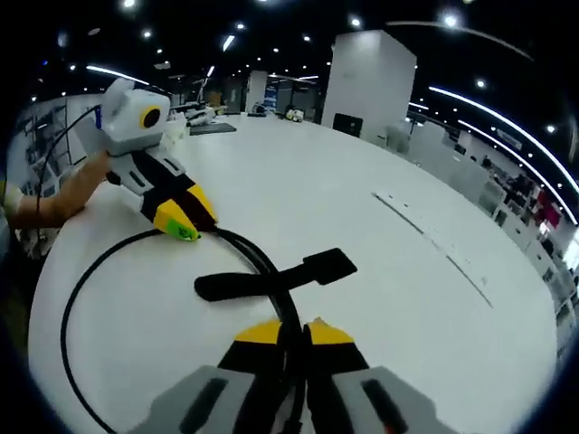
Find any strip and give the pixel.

column 329, row 267

